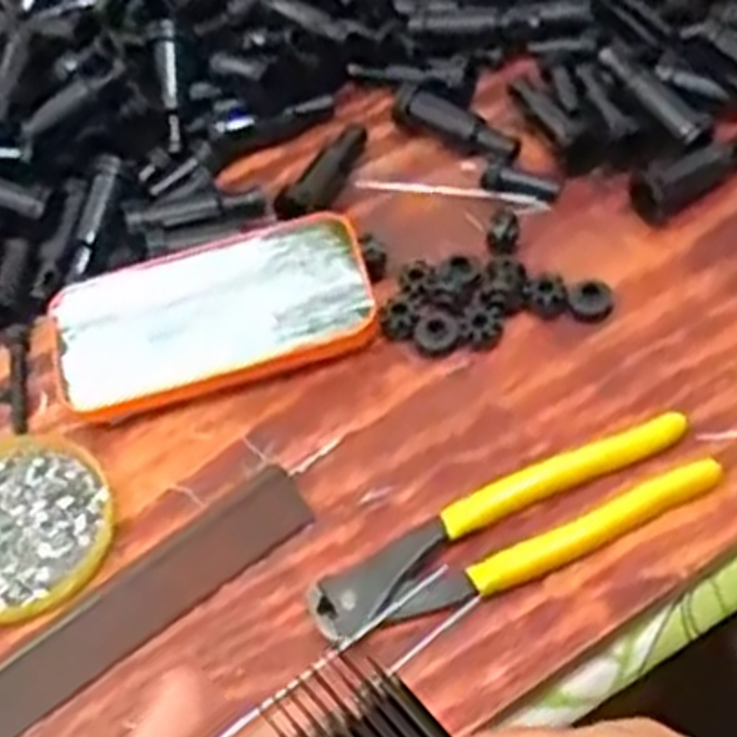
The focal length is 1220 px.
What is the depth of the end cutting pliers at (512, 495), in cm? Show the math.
Edges: (316, 627), (678, 412)
Real size across the line of sight ~ 16.6 cm
Size in pixels = sqrt((678 - 316)**2 + (627 - 412)**2) = 421 px
Depth = focal length * real size / size in pixels = 1220 * 16.6 / 421 = 48.1 cm
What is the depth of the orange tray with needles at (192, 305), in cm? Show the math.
Edges: (55, 365), (368, 272)
Real size across the line of sight ~ 14.7 cm
Size in pixels = sqrt((368 - 55)**2 + (365 - 272)**2) = 327 px
Depth = focal length * real size / size in pixels = 1220 * 14.7 / 327 = 54.8 cm
